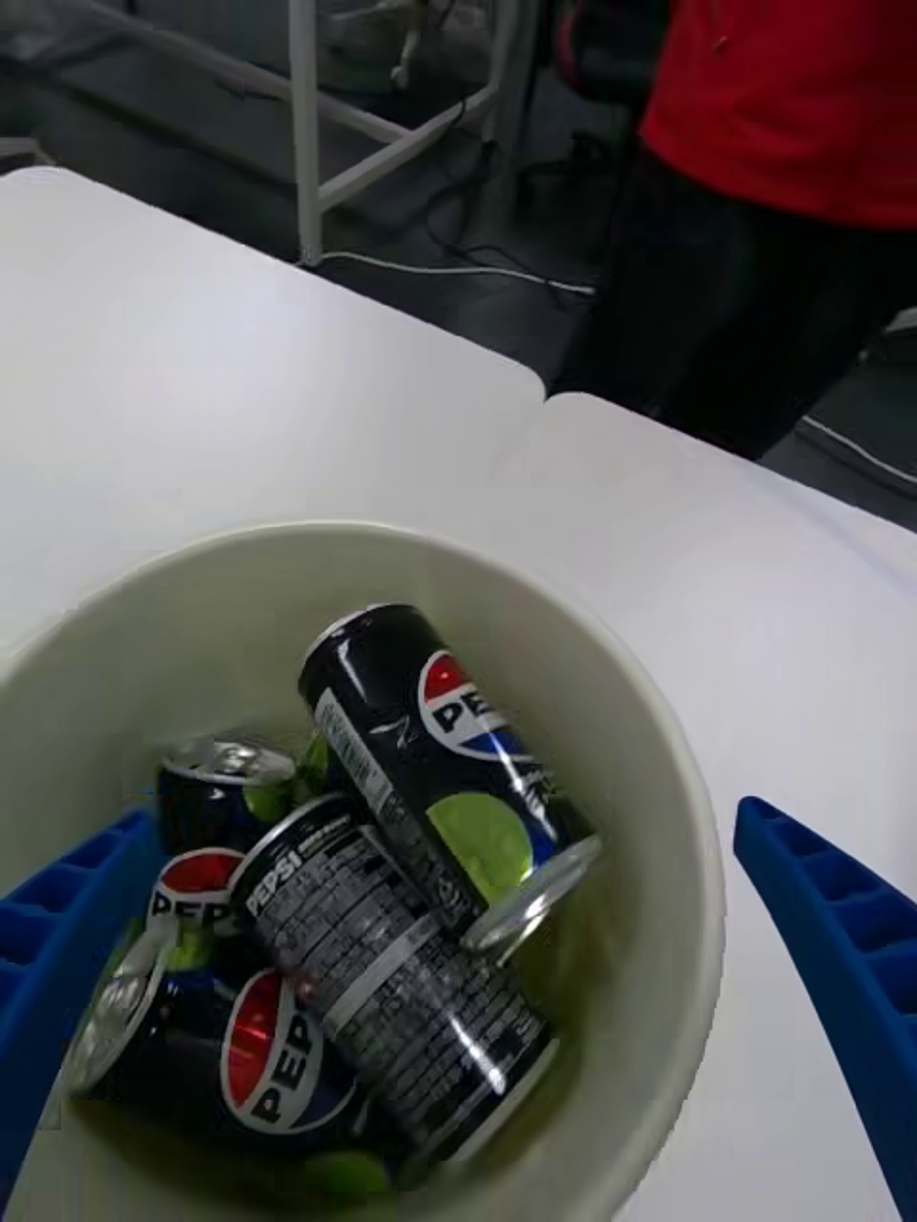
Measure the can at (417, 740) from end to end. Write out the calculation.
True size: about 11.2 cm
Endpoints: (332, 625), (545, 912)
Size in the image = sqrt((545 - 332)^2 + (912 - 625)^2) = 357 px
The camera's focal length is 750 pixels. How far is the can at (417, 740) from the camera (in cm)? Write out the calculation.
Depth = focal length * true size / size in the image = 750 * 11.2 / 357 = 23.5 cm
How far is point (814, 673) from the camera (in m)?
0.517
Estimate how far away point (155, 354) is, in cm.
62.3
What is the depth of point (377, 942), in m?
0.212
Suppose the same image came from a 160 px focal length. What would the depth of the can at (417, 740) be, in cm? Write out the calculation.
Depth = focal length * true size / size in the image = 160 * 11.2 / 357 = 5.0 cm
